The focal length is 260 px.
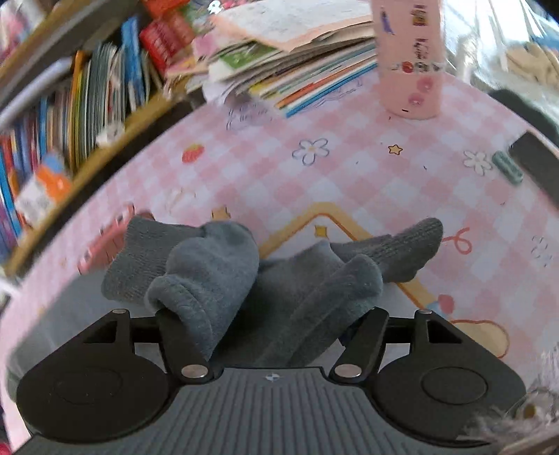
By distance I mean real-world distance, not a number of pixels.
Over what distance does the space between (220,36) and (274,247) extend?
0.34 meters

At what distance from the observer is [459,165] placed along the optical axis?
21.2cm

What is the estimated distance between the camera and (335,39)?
26.2 cm

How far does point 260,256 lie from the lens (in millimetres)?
238

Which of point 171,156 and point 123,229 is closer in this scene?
point 123,229

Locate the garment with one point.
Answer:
[266,280]

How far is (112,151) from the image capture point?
1.338ft

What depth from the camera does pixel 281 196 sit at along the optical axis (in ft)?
0.86

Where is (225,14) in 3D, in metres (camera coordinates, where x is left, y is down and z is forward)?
(0.074, -0.352, 0.305)

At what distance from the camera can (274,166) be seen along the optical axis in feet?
0.95

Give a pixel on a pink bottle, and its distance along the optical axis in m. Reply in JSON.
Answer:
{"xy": [409, 60], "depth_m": 0.197}

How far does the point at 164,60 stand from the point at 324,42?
1.064 ft

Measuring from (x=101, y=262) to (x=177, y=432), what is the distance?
35.6 cm

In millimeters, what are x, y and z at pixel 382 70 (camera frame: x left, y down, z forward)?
(-127, -184, 235)

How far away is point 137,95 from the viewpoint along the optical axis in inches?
16.91

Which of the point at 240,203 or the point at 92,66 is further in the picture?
the point at 92,66

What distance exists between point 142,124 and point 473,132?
1.706ft

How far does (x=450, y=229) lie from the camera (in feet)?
0.62

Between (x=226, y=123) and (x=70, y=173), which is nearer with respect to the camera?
(x=226, y=123)
